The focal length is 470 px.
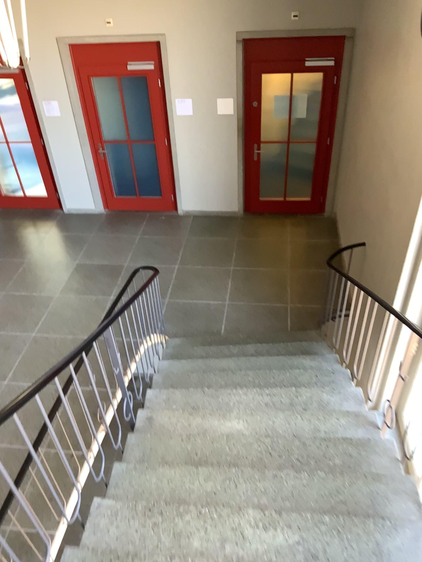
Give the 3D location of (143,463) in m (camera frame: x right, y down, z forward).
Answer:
(-0.39, 1.09, 2.72)

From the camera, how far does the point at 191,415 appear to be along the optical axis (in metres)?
3.22

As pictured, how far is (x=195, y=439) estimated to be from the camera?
2936mm

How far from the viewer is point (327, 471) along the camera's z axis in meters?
2.60

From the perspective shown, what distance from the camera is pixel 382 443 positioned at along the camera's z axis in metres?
2.85

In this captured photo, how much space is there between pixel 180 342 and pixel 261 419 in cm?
173

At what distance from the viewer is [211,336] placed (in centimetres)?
480

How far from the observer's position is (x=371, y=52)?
14.9ft

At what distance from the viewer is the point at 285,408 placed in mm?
3277

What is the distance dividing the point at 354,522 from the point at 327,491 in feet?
0.90

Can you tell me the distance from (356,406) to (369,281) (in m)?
1.34

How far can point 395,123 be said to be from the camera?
3.62 m

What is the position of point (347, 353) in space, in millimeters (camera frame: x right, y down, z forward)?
(1127, 645, 3854)

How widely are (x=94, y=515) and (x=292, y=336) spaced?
305cm

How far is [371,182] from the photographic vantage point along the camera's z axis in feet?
14.1

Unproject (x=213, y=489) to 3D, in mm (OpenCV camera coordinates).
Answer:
(16, 1115, 2434)

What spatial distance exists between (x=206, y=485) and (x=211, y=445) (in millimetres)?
395
